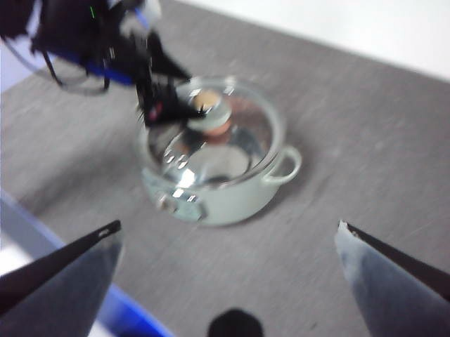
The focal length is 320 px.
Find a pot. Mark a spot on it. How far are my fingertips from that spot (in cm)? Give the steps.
Where the fingertips would meet: at (230, 228), depth ~ 13.4 cm
Pot: at (213, 168), depth ~ 57.5 cm
Ahead = object depth - fingertip depth = 57.5 - 13.4 = 44.1 cm
Right of the fingertips ~ -3.1 cm
Down from the fingertips ~ -2.3 cm
Distance = sqrt(ahead**2 + right**2 + down**2) = sqrt(44.1**2 + (-3.1)**2 + (-2.3)**2) = 44.3 cm
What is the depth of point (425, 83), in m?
0.728
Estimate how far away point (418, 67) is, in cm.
75.9
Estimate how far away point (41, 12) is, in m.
0.332
